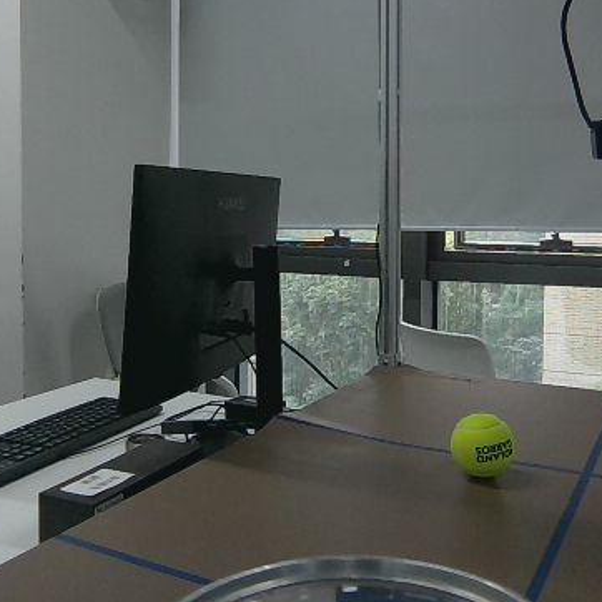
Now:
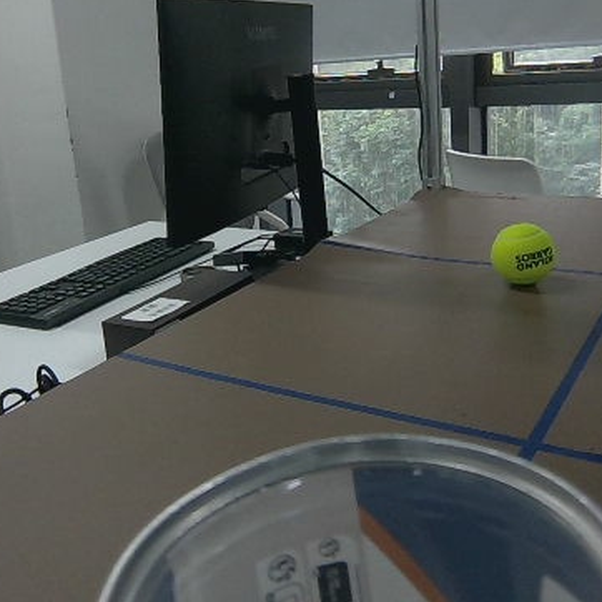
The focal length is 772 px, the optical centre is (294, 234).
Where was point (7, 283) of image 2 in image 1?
out of view
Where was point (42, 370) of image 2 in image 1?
out of view
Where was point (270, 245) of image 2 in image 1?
[220, 413]
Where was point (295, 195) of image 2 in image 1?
[250, 362]
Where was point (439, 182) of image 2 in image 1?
[395, 358]
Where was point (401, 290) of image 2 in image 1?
[358, 476]
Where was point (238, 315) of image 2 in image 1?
[187, 495]
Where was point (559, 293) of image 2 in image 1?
[519, 489]
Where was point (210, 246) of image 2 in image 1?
[157, 410]
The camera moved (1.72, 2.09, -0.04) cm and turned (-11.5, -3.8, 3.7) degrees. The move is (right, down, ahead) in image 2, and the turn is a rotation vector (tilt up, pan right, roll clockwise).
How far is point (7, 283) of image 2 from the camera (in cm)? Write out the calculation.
In image 1: out of view, so can't triangulate
Depth: about 129.7 cm
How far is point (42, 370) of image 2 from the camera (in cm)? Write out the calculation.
In image 1: out of view, so can't triangulate
Depth: about 75.3 cm
